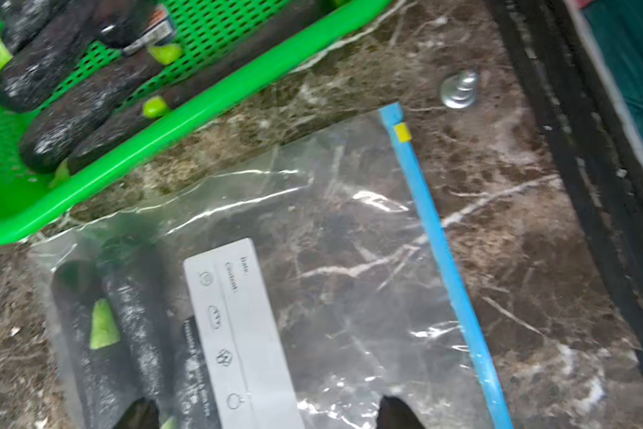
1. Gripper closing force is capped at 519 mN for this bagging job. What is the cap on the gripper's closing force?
519 mN
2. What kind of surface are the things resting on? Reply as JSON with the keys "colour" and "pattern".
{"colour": "brown", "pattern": "marbled with pale veins"}
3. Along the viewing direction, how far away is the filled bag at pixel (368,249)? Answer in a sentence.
The image puts the filled bag at pixel (368,249) at a depth of 0.324 m.
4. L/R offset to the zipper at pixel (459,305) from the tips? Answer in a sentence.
To line the gripper up with the zipper at pixel (459,305), it needs to move 0.142 m to the right.
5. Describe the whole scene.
A clear zip bag with a white label panel holds some long, dark vegetables with green ends. More of the same vegetables sit in a green basket at the upper left, and a small shiny metal object lies off to the right.
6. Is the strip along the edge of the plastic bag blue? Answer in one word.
Yes
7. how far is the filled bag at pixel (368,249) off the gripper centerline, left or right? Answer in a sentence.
The side offset from the fingertips to the filled bag at pixel (368,249) works out to 0.080 m to the right.
